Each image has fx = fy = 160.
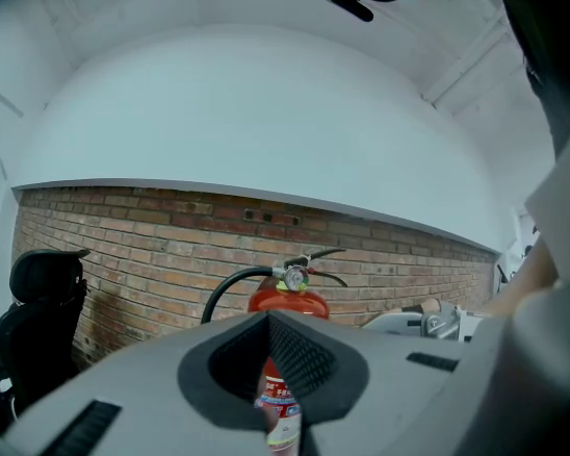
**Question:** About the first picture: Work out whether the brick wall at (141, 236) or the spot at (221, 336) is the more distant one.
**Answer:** I think the brick wall at (141, 236).

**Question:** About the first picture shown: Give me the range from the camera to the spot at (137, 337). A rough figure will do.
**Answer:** It's roughly 0.42 metres from the lens.

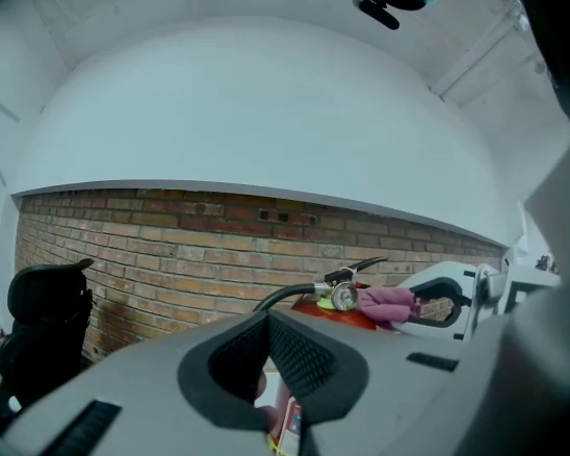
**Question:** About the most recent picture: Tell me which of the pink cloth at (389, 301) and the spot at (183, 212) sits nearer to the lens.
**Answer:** Looks like the pink cloth at (389, 301).

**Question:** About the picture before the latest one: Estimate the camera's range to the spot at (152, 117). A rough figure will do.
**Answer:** Depth: 0.45 metres.

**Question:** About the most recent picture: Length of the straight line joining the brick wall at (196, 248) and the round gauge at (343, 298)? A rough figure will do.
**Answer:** It's about 0.53 metres.

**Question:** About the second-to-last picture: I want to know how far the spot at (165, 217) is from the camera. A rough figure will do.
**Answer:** Around 0.55 metres.

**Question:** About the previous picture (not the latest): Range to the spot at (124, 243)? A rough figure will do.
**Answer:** Roughly 0.49 metres.

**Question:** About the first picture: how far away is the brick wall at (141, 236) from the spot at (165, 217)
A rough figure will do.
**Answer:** Just about 0.14 metres.

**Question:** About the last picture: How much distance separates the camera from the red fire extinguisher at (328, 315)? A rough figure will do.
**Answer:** That's 0.18 metres.

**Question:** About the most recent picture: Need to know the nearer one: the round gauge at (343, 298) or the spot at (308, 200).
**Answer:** The round gauge at (343, 298) is nearer.

